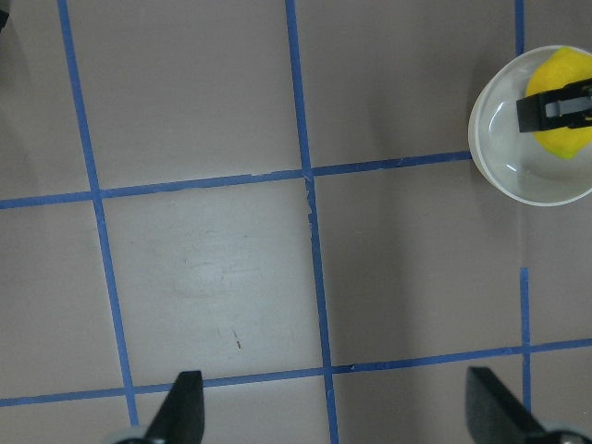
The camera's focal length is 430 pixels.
1. farther from camera: the spot at (277,125) than the spot at (309,416)?
A. Yes B. No
B. No
2. What distance separates the spot at (160,239) from the camera?
A. 50.1 centimeters B. 12.6 centimeters C. 25.1 centimeters
A. 50.1 centimeters
3. How far apart are the spot at (277,125) and the spot at (365,334) in real space, point to point?
A. 18.7 centimeters B. 27.0 centimeters
B. 27.0 centimeters
